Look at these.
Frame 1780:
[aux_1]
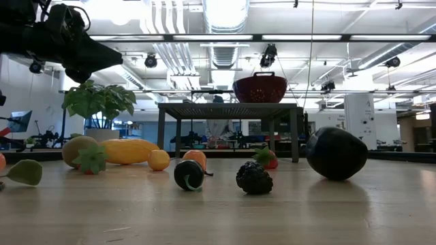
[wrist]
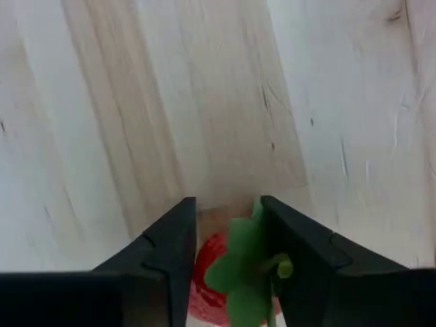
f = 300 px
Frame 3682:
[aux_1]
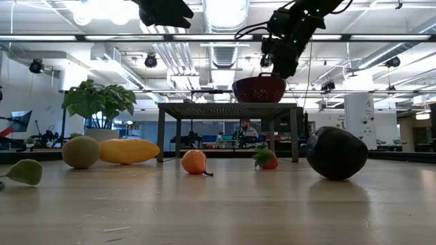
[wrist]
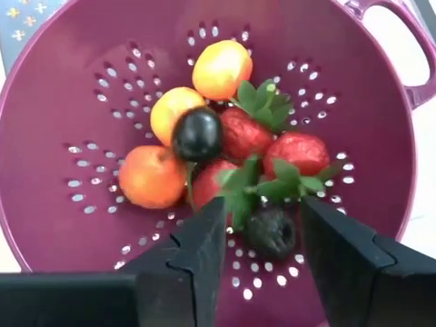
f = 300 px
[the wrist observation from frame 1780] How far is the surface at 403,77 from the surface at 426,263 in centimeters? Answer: 6.8
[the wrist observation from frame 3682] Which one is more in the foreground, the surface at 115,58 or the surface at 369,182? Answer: surface at 369,182
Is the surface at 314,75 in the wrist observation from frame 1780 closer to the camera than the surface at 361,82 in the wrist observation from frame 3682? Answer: yes
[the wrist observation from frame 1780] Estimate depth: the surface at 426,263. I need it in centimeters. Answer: 11.1
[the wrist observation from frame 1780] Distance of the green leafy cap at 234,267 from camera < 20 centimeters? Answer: yes
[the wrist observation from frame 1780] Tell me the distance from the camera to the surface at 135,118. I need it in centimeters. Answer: 10.6
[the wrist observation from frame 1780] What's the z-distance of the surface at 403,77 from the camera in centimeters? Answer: 10.2
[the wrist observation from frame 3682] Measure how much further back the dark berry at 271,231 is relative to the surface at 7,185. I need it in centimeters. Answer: 2.1
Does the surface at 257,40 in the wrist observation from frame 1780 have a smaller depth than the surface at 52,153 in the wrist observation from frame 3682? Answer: yes
